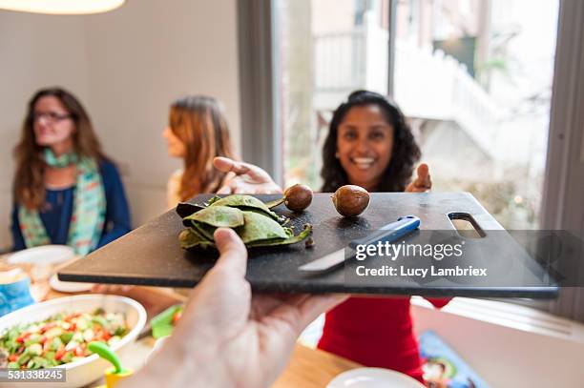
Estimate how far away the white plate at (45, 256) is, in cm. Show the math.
Endpoints: (8, 256), (75, 255)
True size ≈ 24.2 cm
Apparent size = √((75 - 8)² + (256 - 255)²) = 67 px
Focal length ≈ 430 px
Depth = focal length × true size / apparent size = 430 × 24.2 / 67 = 155.3 cm
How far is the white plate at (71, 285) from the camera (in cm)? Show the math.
Endpoints: (48, 279), (90, 290)
True size ≈ 11.9 cm
Apparent size = √((90 - 48)² + (290 - 279)²) = 43 px
Depth = focal length × true size / apparent size = 430 × 11.9 / 43 = 119.0 cm
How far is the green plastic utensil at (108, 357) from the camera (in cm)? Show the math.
Endpoints: (91, 342), (124, 372)
True size ≈ 7.3 cm
Apparent size = √((124 - 91)² + (372 - 342)²) = 45 px
Depth = focal length × true size / apparent size = 430 × 7.3 / 45 = 69.8 cm
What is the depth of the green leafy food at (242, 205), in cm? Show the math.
Endpoints: (209, 204), (279, 220)
True size ≈ 9.8 cm
Apparent size = √((279 - 209)² + (220 - 204)²) = 72 px
Depth = focal length × true size / apparent size = 430 × 9.8 / 72 = 58.5 cm
